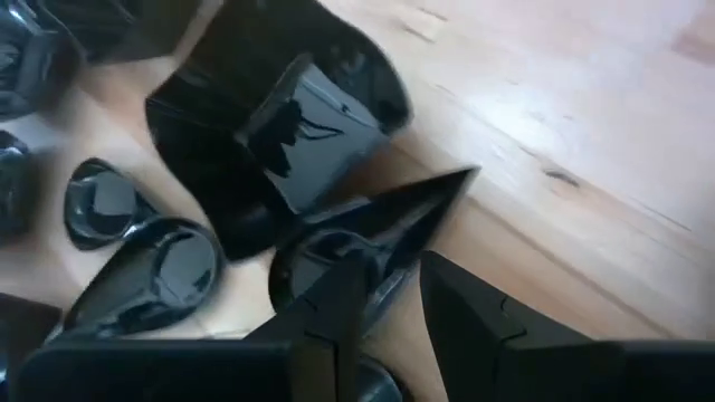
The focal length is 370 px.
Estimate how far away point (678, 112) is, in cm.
11.4
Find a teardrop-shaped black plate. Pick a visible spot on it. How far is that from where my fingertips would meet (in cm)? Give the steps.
Where the fingertips would meet: at (392, 263), depth ≈ 10.9 cm
Teardrop-shaped black plate: at (158, 279), depth ≈ 17.4 cm
Forward = object depth − fingertip depth = 17.4 − 10.9 = 6.5 cm
Right of the fingertips ≈ -10.7 cm
Down from the fingertips ≈ 1.9 cm
Distance = √(forward² + right² + down²) = √(6.5² + (-10.7)² + 1.9²) = 12.7 cm
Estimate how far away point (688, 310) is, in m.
0.109
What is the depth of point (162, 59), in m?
0.195
